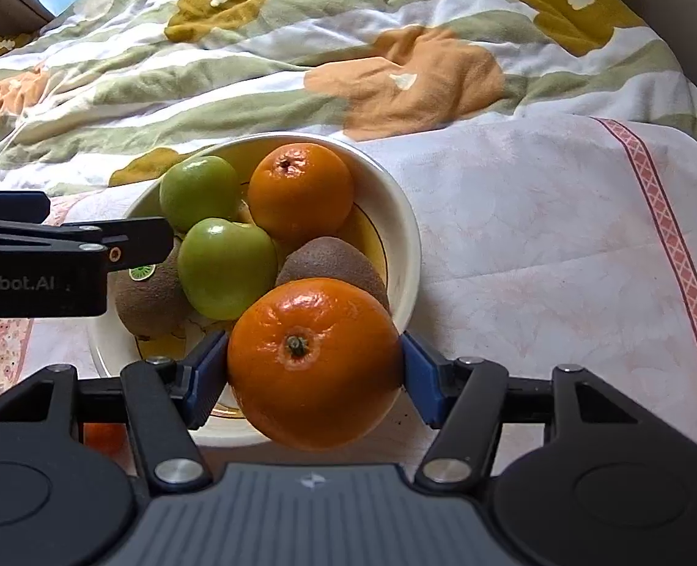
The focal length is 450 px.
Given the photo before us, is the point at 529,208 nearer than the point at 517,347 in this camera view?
No

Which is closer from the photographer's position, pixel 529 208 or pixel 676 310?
pixel 676 310

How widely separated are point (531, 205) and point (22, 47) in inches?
57.25

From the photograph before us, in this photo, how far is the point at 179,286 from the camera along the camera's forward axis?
24.5cm

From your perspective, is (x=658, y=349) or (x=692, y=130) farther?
(x=692, y=130)

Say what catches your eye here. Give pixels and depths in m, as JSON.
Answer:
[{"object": "orange", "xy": [313, 362], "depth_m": 0.117}]

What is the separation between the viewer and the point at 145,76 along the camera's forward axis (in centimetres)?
71.6

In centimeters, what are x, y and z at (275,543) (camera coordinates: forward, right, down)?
(4.7, -0.8, 3.1)

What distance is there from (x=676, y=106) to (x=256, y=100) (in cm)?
59.4

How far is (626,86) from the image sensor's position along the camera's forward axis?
0.481 metres

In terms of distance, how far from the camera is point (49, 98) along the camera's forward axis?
78.7cm

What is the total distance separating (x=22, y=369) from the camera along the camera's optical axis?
277 millimetres

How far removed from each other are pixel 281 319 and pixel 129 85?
0.793m

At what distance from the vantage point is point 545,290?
0.244m

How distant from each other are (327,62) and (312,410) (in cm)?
67.0

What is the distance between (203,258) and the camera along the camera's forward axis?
0.228 meters

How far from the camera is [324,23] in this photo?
2.186 ft

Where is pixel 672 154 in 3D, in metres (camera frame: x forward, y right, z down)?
(0.253, 0.232, -0.081)
